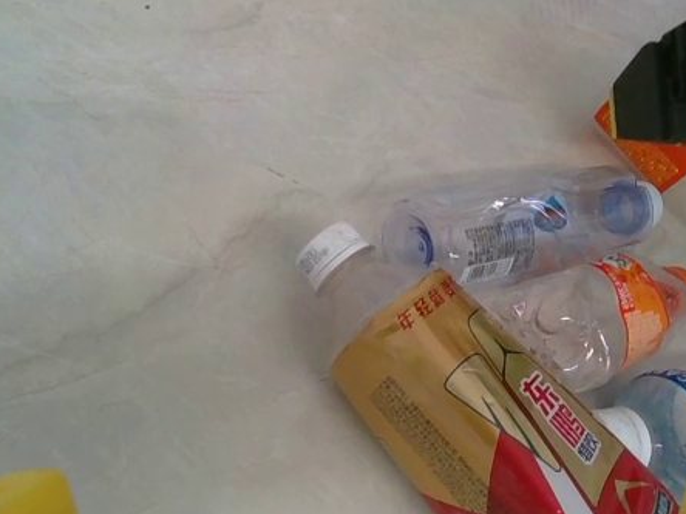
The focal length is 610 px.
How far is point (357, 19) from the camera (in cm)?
41.6
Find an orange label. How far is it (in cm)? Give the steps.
Position in the image: (645, 309)
Opposite edges: (621, 253), (650, 354)
Apparent span = √((650 − 621)² + (354 − 253)²) = 105 px
Actual span ≈ 5.3 cm
Depth = focal length × actual span ÷ apparent span = 610 × 5.3 ÷ 105 = 30.8 cm
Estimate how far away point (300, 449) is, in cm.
24.9
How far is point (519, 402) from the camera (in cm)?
22.3
